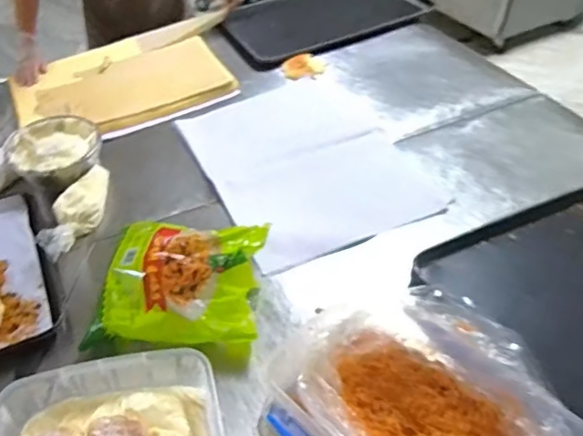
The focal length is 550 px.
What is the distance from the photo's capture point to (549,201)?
1127 mm

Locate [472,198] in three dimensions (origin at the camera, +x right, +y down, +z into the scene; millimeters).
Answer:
(343, -39, 1146)

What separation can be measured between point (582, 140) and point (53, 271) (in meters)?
1.11

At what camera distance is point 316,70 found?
58.52 inches

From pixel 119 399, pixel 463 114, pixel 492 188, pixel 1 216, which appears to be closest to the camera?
pixel 119 399

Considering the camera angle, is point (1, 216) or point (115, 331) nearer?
point (115, 331)

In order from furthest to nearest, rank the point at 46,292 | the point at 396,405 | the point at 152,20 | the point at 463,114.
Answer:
the point at 152,20, the point at 463,114, the point at 46,292, the point at 396,405

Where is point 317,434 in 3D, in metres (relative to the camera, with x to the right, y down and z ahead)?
(0.029, 0.268, 0.695)

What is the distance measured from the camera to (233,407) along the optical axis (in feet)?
2.76

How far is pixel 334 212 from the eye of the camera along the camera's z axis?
1.14 metres

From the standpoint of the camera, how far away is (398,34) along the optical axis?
1.63 meters

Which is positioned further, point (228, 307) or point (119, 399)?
point (228, 307)

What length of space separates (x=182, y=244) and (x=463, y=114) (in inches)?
30.01

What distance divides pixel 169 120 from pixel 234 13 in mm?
563

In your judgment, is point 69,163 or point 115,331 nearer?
point 115,331

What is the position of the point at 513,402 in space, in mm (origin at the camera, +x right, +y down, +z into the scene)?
(271, 232, 749)

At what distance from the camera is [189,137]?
1.26m

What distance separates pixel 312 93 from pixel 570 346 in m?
0.79

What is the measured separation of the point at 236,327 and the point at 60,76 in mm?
979

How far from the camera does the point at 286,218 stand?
1.12 m

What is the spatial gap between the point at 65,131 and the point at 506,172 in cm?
95.9

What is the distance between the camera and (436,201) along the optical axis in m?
1.14

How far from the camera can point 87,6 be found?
5.444 ft
